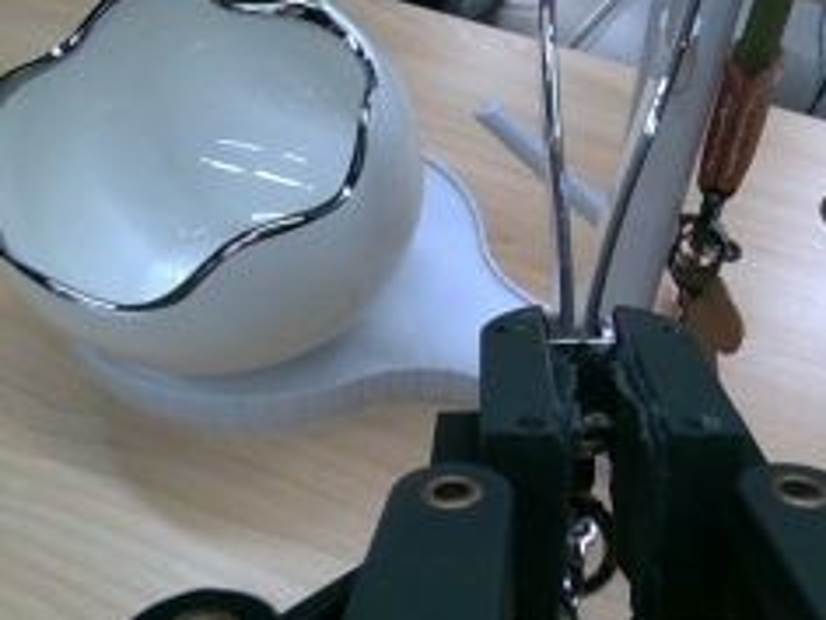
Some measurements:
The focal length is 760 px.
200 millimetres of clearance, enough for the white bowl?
Yes
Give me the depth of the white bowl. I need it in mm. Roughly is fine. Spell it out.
Two hundred seventy-eight millimetres
